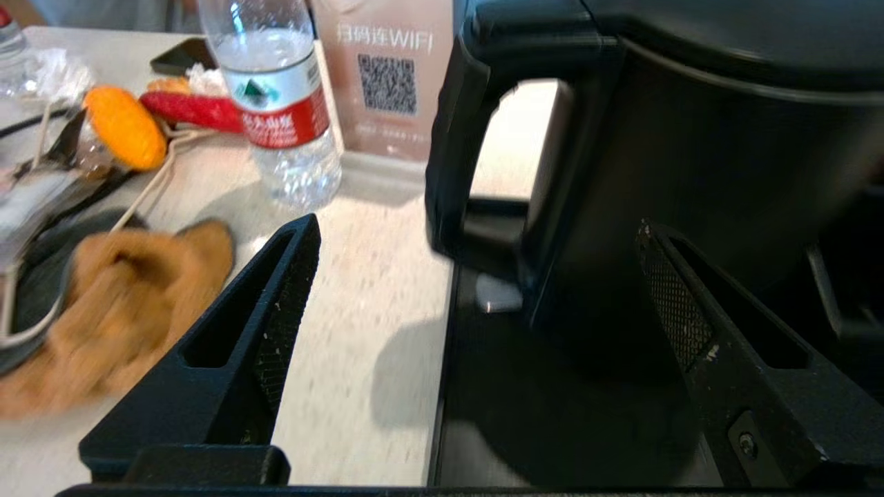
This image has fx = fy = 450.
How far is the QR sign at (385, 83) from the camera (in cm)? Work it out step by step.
Actual span ≈ 4.4 cm
Endpoints: (361, 81), (415, 87)
Span in the image = sqrt((415 - 361)^2 + (87 - 81)^2) = 54 px
Distance from the camera = focal length * actual span / span in the image = 450 * 4.4 / 54 = 36.7 cm
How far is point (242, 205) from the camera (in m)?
0.37
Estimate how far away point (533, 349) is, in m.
0.27
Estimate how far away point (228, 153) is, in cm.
41.6
